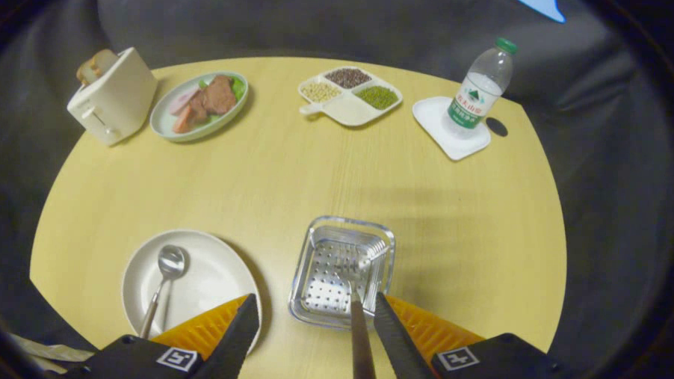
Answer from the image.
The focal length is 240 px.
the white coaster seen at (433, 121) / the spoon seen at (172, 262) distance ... 489 mm.
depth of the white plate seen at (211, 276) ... 266 mm.
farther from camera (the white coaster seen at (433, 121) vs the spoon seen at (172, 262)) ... The white coaster.
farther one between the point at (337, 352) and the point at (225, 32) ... The point at (225, 32).
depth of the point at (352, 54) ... 549 mm.
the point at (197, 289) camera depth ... 256 mm.
